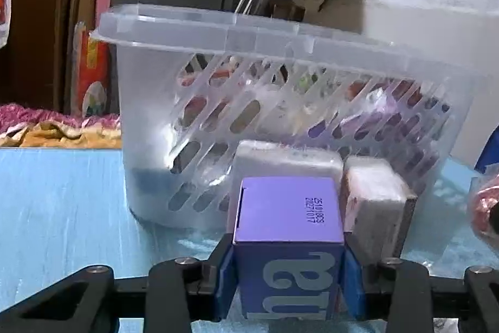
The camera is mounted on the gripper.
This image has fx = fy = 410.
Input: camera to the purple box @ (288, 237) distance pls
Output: About 13 cm.
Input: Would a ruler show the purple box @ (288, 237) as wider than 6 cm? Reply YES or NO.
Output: NO.
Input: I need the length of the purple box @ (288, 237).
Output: Roughly 5 cm at its longest.
